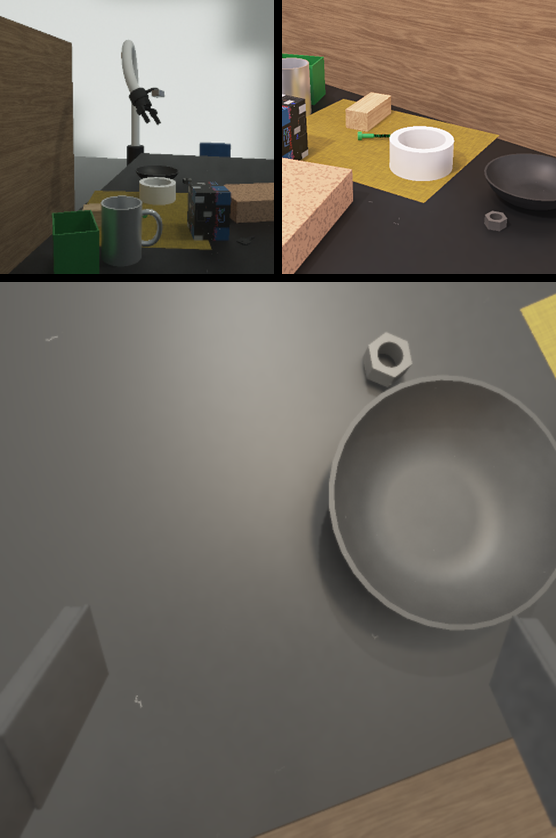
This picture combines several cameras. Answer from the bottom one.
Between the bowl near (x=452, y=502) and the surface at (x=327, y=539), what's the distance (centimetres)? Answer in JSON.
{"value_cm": 8.4}
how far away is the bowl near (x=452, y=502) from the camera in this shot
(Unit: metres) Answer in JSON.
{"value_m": 0.285}
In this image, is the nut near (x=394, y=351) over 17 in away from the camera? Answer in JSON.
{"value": false}
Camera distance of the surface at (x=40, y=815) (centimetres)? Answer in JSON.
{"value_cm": 25.0}
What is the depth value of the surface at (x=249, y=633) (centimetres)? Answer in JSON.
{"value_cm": 27.0}
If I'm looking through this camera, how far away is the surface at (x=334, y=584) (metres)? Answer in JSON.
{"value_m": 0.277}
